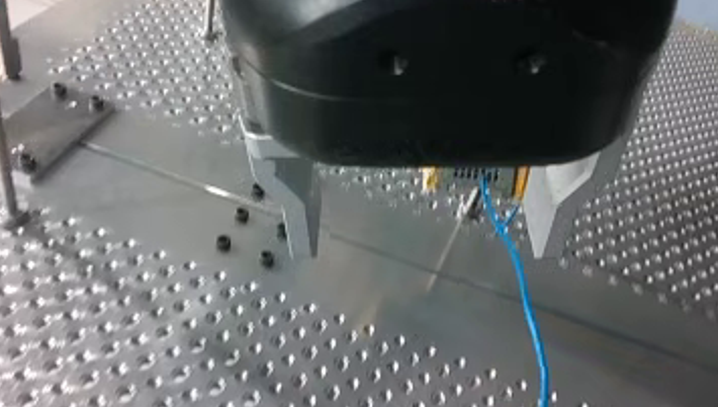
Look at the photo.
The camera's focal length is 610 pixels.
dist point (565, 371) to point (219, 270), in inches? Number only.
9
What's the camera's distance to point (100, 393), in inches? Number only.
12
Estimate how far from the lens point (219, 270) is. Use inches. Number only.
15
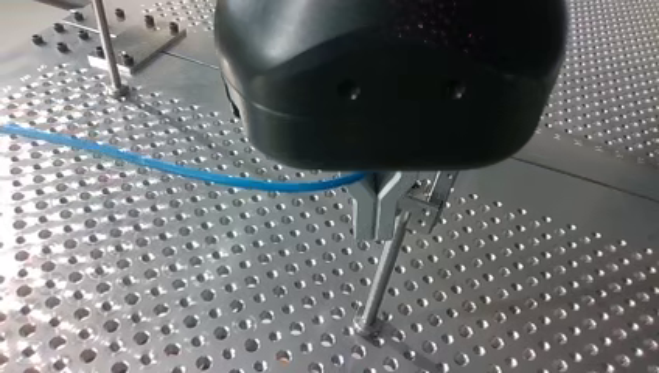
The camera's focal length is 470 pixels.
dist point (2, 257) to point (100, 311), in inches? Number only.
3
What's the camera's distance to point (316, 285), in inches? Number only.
12
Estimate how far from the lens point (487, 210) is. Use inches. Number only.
15
